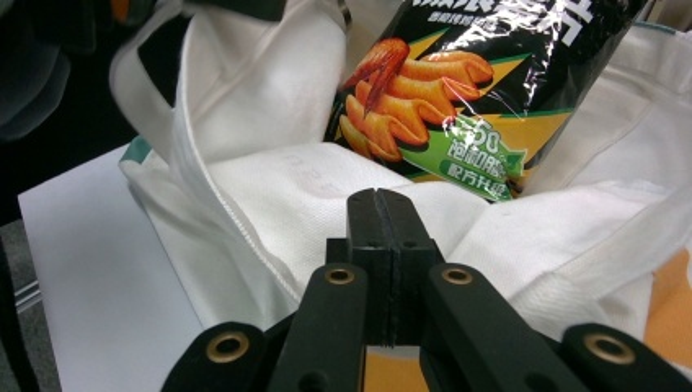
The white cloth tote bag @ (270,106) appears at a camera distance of nineteen centimetres.
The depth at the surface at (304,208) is thirteen centimetres.
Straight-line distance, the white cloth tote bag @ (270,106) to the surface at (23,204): twenty-five centimetres.
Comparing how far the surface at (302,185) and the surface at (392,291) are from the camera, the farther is the surface at (302,185).
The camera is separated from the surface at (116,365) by nineteen centimetres.
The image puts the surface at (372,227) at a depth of nine centimetres.
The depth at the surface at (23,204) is twenty-nine centimetres.
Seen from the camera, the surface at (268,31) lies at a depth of nineteen centimetres.
